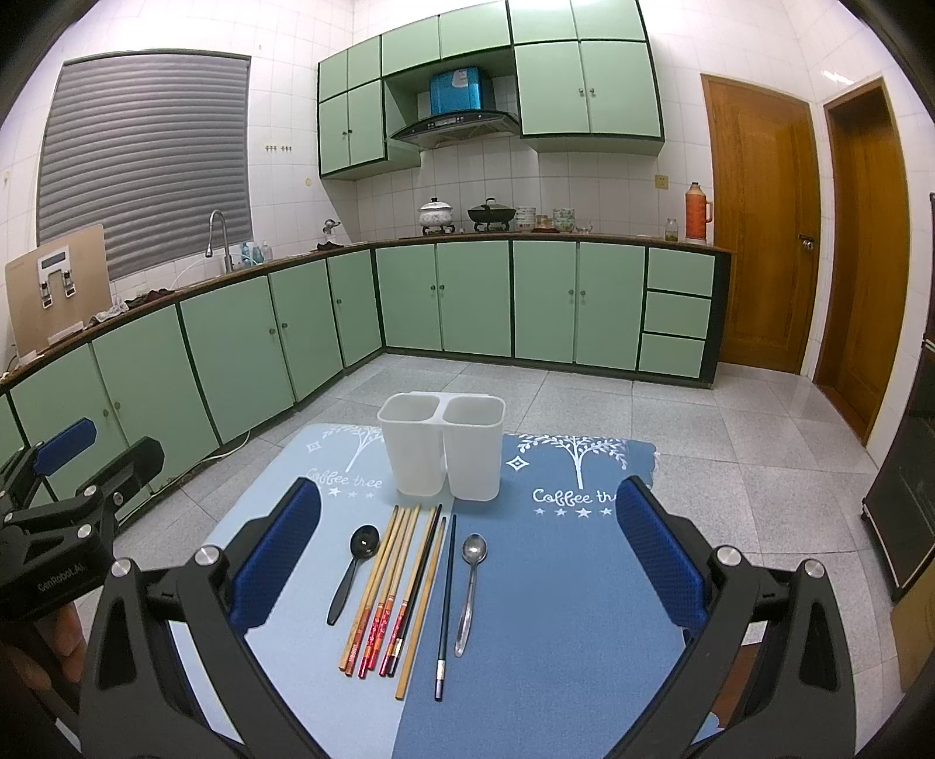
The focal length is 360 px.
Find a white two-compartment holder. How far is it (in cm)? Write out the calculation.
Pixel: (430, 431)
Edge pixels: (384, 440), (501, 449)
Apparent span = sqrt((501 - 384)**2 + (449 - 440)**2) = 117 px
True span ~ 14.4 cm
Distance = focal length * true span / apparent span = 360 * 14.4 / 117 = 44.3 cm
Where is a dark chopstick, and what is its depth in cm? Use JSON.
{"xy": [446, 604], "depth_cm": 31.1}
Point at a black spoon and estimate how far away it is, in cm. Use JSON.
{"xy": [365, 541], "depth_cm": 38.3}
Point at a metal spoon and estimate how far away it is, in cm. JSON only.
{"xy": [475, 546], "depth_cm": 37.8}
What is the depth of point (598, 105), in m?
1.395
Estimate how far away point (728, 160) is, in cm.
150.9
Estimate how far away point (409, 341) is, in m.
2.414
